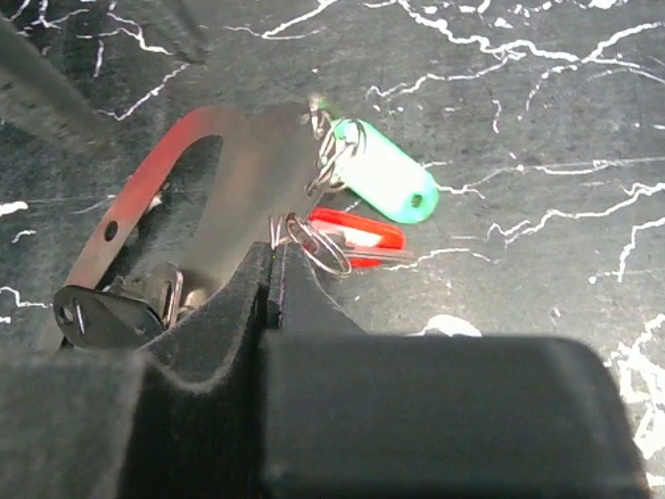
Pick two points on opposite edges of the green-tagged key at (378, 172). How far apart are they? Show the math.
Actual size ≈ 2.1 cm
Opposite edges: (360, 196), (398, 149)
Apparent size = √((398 − 360)² + (196 − 149)²) = 60 px
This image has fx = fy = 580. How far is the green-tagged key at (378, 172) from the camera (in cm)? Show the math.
Distance = focal length × actual size / apparent size = 580 × 2.1 / 60 = 20.3 cm
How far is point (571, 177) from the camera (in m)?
0.22
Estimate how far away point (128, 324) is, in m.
0.17
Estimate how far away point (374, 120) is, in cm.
22.7
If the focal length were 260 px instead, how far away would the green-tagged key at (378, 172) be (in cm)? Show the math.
Distance = focal length × actual size / apparent size = 260 × 2.1 / 60 = 9.1 cm
